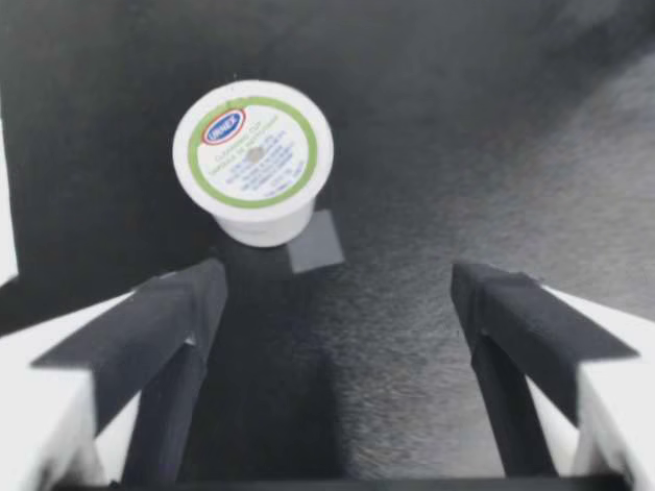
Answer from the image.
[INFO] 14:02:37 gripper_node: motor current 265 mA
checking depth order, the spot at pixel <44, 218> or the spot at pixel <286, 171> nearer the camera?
spot at pixel <286, 171>
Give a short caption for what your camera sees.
Coffee pod on a dark surface
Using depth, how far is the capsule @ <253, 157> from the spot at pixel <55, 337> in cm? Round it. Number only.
13
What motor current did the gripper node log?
265 mA
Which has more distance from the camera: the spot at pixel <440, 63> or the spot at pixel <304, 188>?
spot at pixel <440, 63>
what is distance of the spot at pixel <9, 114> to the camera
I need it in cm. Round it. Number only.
25
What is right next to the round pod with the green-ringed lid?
A small grey square
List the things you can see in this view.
A white pod with a green-ringed lid, a small grey square, a dark surface and two gripper fingers.
